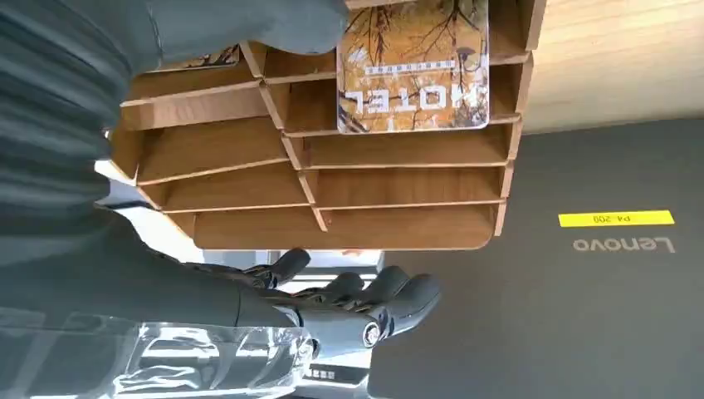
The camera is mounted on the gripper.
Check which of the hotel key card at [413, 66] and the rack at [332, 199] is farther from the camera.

The rack.

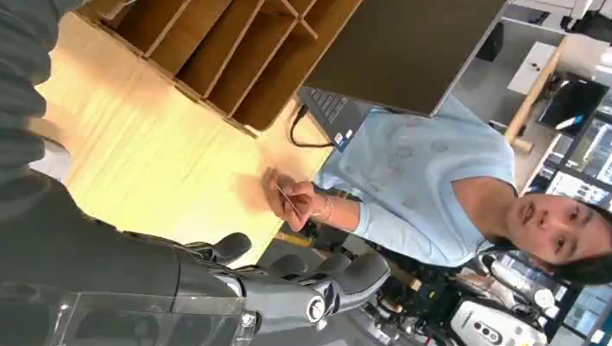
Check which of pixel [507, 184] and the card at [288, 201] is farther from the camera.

Pixel [507, 184].

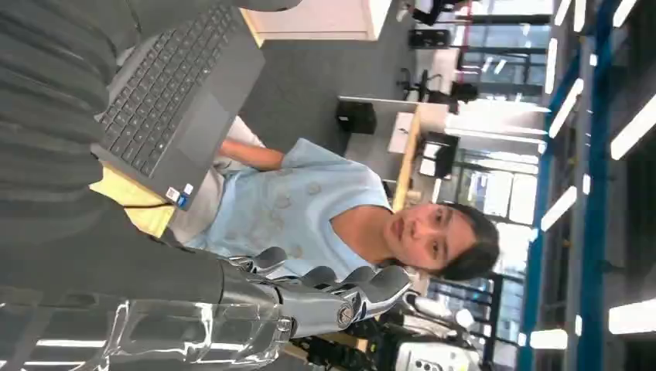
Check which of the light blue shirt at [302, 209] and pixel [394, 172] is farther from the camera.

Pixel [394, 172].

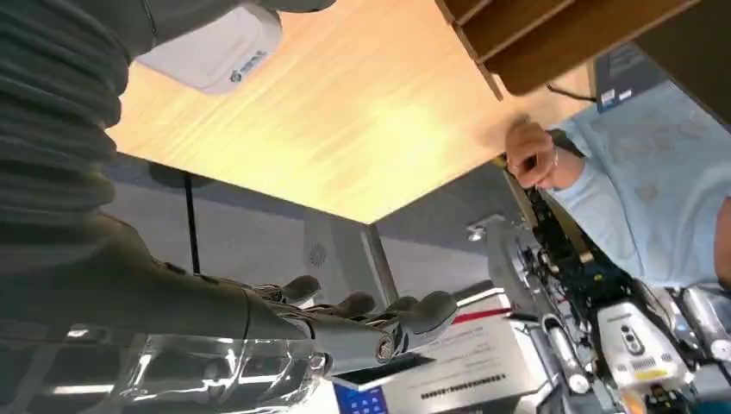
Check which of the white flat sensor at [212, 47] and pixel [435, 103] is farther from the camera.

Pixel [435, 103].

